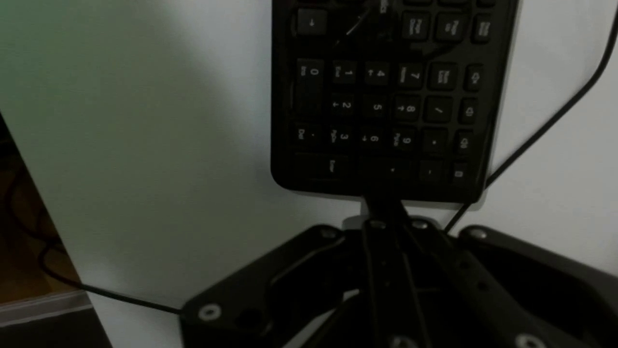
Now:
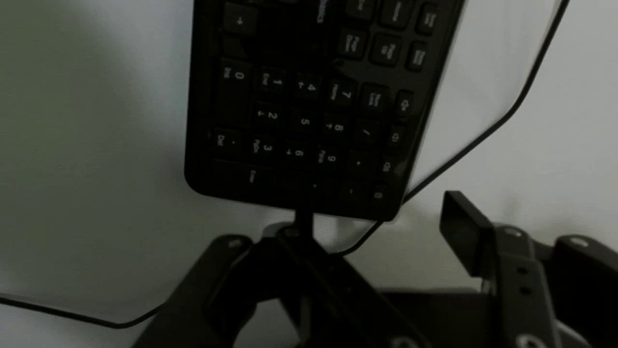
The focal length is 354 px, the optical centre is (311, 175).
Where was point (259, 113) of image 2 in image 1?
[334, 104]
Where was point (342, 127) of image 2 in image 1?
[413, 108]
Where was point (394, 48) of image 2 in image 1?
[458, 23]
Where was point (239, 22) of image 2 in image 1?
[311, 24]
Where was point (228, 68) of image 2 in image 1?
[304, 67]
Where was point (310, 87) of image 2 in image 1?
[379, 73]
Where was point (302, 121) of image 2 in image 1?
[374, 106]
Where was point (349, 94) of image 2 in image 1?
[418, 75]
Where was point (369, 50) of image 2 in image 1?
[432, 29]
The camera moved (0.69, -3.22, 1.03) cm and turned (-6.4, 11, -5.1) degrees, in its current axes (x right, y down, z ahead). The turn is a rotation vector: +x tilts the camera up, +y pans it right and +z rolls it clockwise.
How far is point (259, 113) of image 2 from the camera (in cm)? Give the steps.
Same point in image 1: (334, 104)
Lens distortion: small
With the camera's turn undone = (334, 104) rotated by (6.4, -11, 5.1) degrees = (274, 61)
Parallax in y = 61 − 113 = -52 px
Pixels from centre = 61 − 175 = -114 px
Depth = (focal length × move down − pixels from centre × move ahead) / parallax = (354 × (-3.22) − (-114) × 1.03) / (-52) = (-1139.88 − (-117.42)) / (-52) = -1022.46 / (-52) = 19.7 cm
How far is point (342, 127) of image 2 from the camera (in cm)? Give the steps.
Same point in image 1: (413, 108)
Lens distortion: small
With the camera's turn undone = (413, 108) rotated by (6.4, -11, 5.1) degrees = (351, 76)
Parallax in y = 76 − 127 = -51 px
Pixels from centre = 76 − 175 = -99 px
Depth = (focal length × move down − pixels from centre × move ahead) / parallax = (354 × (-3.22) − (-99) × 1.03) / (-51) = (-1139.88 − (-101.97)) / (-51) = -1037.91 / (-51) = 20.4 cm
